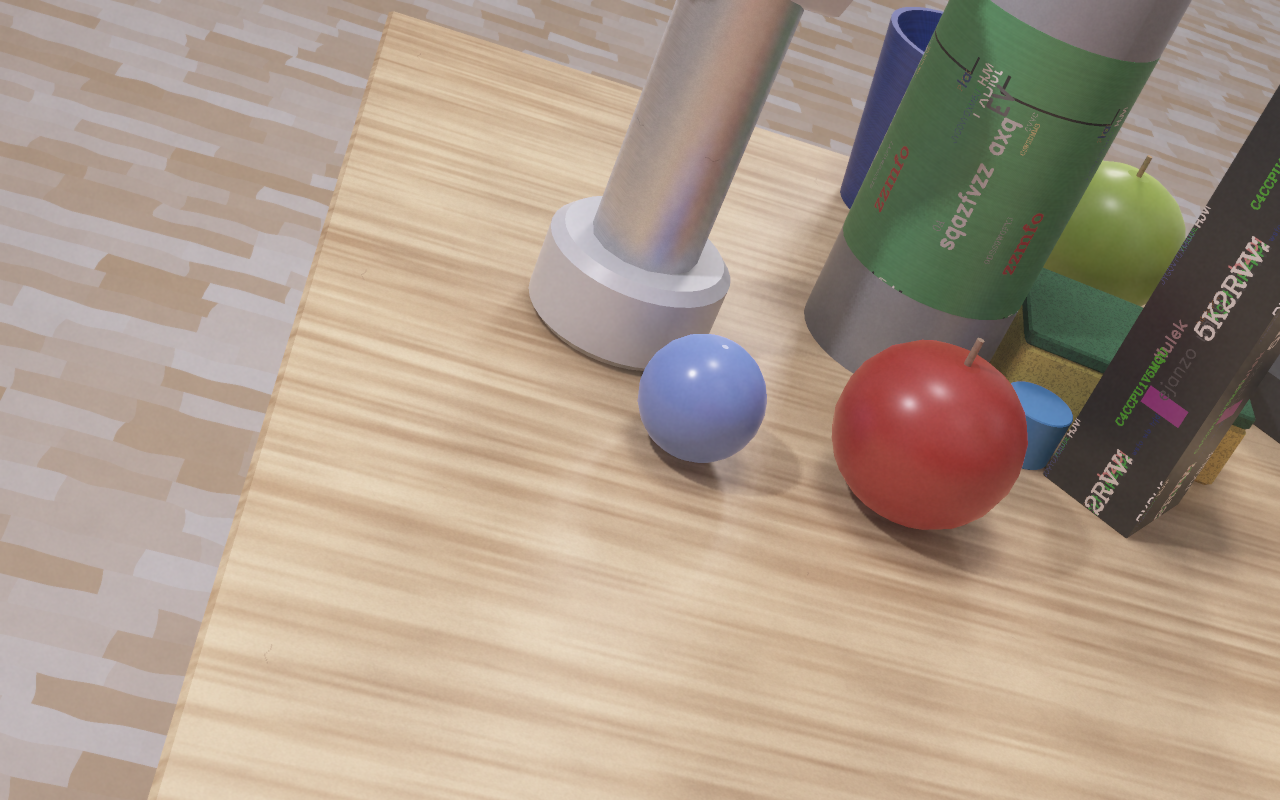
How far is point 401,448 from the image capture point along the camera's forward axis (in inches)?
20.16

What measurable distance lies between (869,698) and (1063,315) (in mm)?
233

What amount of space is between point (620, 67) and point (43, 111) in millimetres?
1036

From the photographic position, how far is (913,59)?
71.0cm

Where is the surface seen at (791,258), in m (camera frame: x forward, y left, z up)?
(0.704, -0.064, 0.060)

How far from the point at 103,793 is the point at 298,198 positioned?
99.0cm

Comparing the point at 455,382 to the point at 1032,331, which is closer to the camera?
the point at 455,382

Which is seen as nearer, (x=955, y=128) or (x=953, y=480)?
(x=953, y=480)

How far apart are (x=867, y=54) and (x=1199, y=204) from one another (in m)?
0.706

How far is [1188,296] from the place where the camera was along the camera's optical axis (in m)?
0.576

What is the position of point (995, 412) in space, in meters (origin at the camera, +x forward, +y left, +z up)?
(0.539, -0.115, -0.004)

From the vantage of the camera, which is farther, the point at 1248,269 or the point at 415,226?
the point at 415,226

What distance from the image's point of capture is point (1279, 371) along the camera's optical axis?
0.718 m

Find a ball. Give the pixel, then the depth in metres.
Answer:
[702, 398], 0.530 metres

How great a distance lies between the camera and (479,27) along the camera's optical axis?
8.994 feet

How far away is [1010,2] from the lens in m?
0.565

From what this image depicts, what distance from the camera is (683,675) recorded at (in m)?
0.473

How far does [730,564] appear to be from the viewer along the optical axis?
0.521 m
